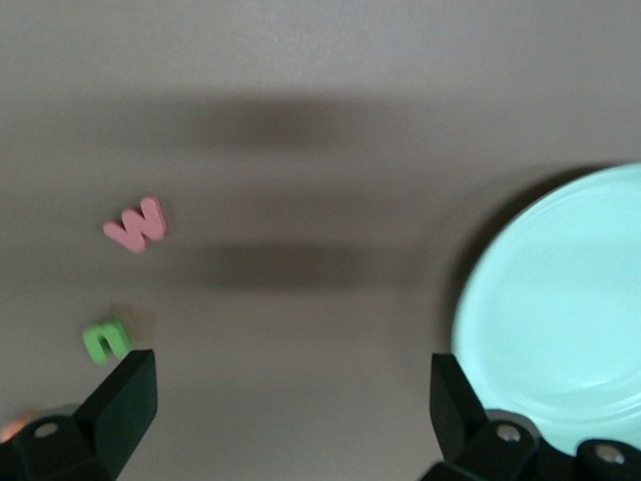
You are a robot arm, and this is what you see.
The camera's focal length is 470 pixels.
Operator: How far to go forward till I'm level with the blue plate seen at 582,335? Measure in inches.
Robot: 5.2 inches.
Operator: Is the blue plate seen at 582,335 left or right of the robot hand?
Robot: Right, as far as I can tell.
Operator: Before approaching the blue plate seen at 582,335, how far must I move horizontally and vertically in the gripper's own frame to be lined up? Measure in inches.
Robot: You'd move 7.0 inches to the right and 1.9 inches down.
